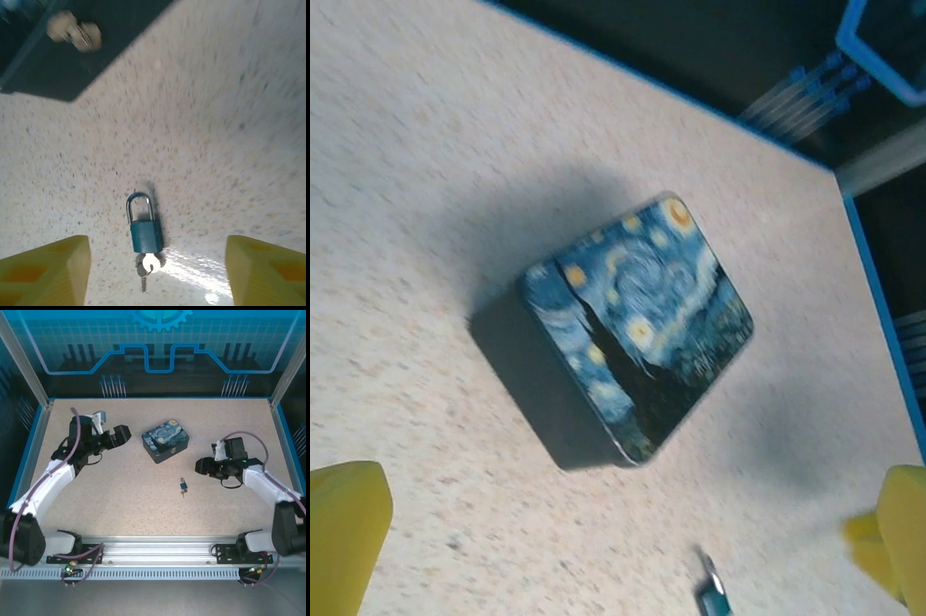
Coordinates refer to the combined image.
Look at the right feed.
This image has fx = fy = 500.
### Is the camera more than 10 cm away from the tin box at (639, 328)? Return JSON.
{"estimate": true}

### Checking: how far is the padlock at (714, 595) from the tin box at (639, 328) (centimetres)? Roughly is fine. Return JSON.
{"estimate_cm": 22}

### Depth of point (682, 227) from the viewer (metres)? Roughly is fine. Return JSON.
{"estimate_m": 0.37}

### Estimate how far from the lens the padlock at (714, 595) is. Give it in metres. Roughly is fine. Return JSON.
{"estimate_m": 0.37}

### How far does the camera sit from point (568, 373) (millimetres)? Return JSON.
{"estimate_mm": 270}

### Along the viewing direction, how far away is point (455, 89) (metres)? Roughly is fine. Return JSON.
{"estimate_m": 0.38}

